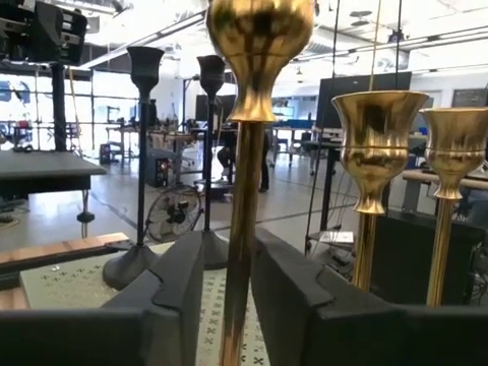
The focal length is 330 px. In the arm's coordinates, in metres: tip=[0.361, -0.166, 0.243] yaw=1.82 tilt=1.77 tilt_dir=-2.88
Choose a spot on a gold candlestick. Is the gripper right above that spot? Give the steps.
Gold candlestick: at (376, 113)
Where the gripper would land: below the picture
Offset right in the picture ≈ 0.051 m
Offset up in the picture ≈ 0.014 m
Picture right, in the arm's axes = (cos(yaw), sin(yaw)) = (cos(1.82), sin(1.82)) = (-0.247, 0.969)
Picture up, in the arm's axes = (-sin(yaw), cos(yaw)) = (-0.969, -0.247)
Move = offset right × picture right + offset up × picture up = 0.051 × (-0.247, 0.969) + 0.014 × (-0.969, -0.247) = (-0.026, 0.046) m
New position = tip + move = (0.361, -0.166) + (-0.026, 0.046) = (0.335, -0.120) m
Length of the move = √((-0.026)² + 0.046²) = 0.053 m
Lined up (within 0.02 m)? 0.053 ≥ 0.02, so no
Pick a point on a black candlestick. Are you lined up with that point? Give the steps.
Black candlestick: at (123, 268)
Where the gripper would land: below the picture
Offset right in the picture ≈ -0.073 m
Offset up in the picture ≈ 0.184 m
Picture right, in the arm's axes = (cos(yaw), sin(yaw)) = (cos(1.82), sin(1.82)) = (-0.247, 0.969)
Picture up, in the arm's axes = (-sin(yaw), cos(yaw)) = (-0.969, -0.247)
Move = offset right × picture right + offset up × picture up = -0.073 × (-0.247, 0.969) + 0.184 × (-0.969, -0.247) = (-0.160, -0.116) m
New position = tip + move = (0.361, -0.166) + (-0.160, -0.116) = (0.201, -0.282) m
Length of the move = √((-0.160)² + (-0.116)²) = 0.198 m
Lined up (within 0.02 m)? 0.198 ≥ 0.02, so no
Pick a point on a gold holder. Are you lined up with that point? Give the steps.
Gold holder: at (460, 126)
Where the gripper would land: below the picture
Offset right in the picture ≈ 0.111 m
Offset up in the picture ≈ 0.051 m
Picture right, in the arm's axes = (cos(yaw), sin(yaw)) = (cos(1.82), sin(1.82)) = (-0.247, 0.969)
Picture up, in the arm's axes = (-sin(yaw), cos(yaw)) = (-0.969, -0.247)
Move = offset right × picture right + offset up × picture up = 0.111 × (-0.247, 0.969) + 0.051 × (-0.969, -0.247) = (-0.077, 0.095) m
New position = tip + move = (0.361, -0.166) + (-0.077, 0.095) = (0.284, -0.071) m
Length of the move = √((-0.077)² + 0.095²) = 0.122 m
Lined up (within 0.02 m)? 0.122 ≥ 0.02, so no
